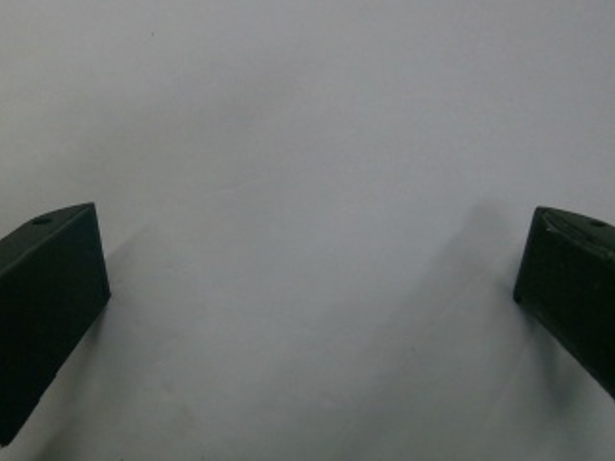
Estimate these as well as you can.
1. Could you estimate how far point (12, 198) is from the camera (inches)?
3.9 inches
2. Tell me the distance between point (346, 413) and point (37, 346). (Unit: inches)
2.3 inches
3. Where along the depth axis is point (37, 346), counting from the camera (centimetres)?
6.1 centimetres
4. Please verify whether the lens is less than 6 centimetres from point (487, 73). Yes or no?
no
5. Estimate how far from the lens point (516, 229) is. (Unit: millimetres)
107 millimetres
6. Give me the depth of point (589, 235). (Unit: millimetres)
73 millimetres
